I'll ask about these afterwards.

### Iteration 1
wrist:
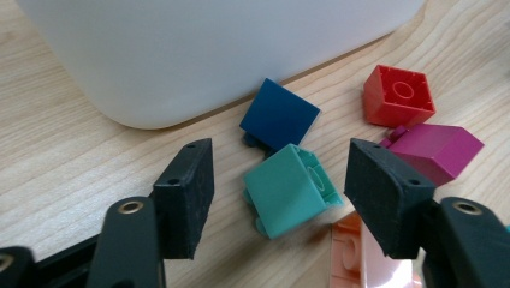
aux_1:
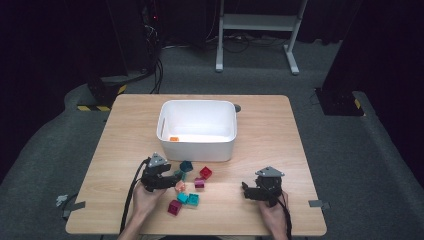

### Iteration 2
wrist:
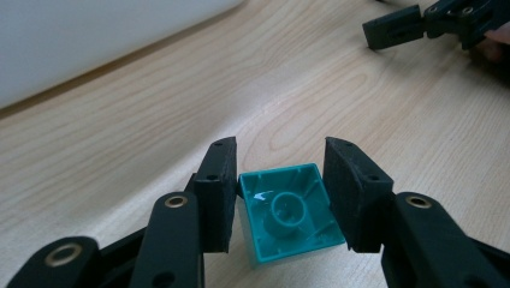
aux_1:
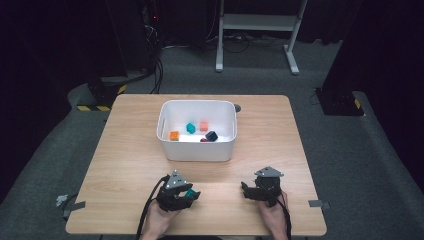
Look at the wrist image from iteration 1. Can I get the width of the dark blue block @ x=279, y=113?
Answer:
~3 centimeters
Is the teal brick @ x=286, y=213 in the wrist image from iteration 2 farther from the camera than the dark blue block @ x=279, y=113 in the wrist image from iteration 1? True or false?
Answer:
false
